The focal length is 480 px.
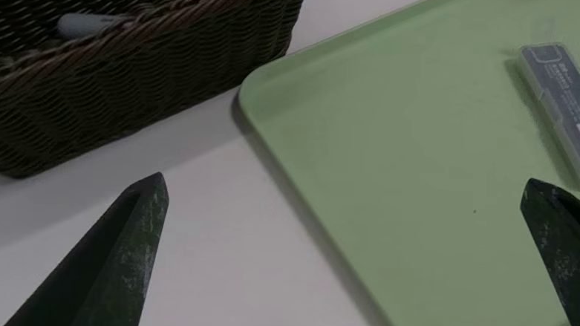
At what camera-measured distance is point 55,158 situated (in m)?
0.340

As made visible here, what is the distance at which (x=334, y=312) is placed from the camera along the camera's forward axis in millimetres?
260

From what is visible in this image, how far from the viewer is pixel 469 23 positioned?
1.324 ft

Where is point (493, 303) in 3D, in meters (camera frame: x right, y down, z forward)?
(0.112, 0.077, 0.252)

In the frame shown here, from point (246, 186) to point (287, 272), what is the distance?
2.79 inches

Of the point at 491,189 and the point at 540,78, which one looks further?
the point at 540,78

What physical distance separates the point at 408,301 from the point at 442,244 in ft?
0.141

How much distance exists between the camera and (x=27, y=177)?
0.344 metres

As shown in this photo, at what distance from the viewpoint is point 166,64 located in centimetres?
31.7

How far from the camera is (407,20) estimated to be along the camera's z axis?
0.413 m

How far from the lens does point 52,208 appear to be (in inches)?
12.80

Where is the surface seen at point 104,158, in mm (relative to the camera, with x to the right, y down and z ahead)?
(-133, -2, 349)

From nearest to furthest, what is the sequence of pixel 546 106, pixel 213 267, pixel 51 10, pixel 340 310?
pixel 340 310, pixel 213 267, pixel 546 106, pixel 51 10

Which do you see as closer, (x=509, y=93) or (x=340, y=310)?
(x=340, y=310)

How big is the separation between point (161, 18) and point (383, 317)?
20.7cm

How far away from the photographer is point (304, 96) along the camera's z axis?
367 millimetres

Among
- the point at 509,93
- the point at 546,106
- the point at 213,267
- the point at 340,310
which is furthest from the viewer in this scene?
the point at 509,93

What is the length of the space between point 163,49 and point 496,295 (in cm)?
24.3

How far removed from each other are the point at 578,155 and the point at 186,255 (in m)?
0.250

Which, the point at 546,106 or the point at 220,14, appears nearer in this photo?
the point at 220,14

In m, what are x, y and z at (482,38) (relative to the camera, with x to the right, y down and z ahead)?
(0.156, -0.100, 0.391)

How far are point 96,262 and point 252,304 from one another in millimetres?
189

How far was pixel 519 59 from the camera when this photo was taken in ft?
1.170
